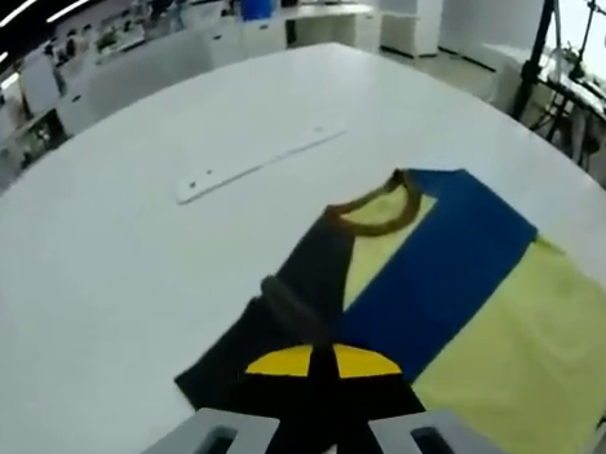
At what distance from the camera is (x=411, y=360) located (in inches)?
8.14

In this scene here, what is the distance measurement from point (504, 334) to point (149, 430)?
36.6 centimetres

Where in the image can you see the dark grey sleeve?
(284, 327)

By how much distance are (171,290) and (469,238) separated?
1.149ft

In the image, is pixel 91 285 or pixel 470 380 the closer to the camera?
pixel 470 380

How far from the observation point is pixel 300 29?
2827mm

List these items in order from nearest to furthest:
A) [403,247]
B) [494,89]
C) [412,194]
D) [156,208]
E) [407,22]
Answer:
1. [403,247]
2. [412,194]
3. [156,208]
4. [494,89]
5. [407,22]

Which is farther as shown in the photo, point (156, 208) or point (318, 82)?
point (318, 82)

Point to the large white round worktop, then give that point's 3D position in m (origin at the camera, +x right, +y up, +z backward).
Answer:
[89, 264], at (-0.315, -0.052, -0.311)

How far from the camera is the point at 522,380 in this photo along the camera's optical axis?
0.562ft

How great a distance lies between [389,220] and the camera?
31.0 centimetres

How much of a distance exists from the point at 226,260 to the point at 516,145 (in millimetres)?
576

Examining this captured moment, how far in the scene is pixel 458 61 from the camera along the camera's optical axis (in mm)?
3280

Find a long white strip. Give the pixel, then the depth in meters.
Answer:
[260,162], 0.413 meters

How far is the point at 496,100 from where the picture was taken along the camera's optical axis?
1.63 meters

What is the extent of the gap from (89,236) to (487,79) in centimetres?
429.6

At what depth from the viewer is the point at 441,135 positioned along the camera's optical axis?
0.44 meters

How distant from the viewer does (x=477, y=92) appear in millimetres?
2382

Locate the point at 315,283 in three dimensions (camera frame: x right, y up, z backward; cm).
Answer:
(1.2, -5.5, -26.4)

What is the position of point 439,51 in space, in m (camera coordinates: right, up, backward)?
(2.260, 3.012, -3.535)
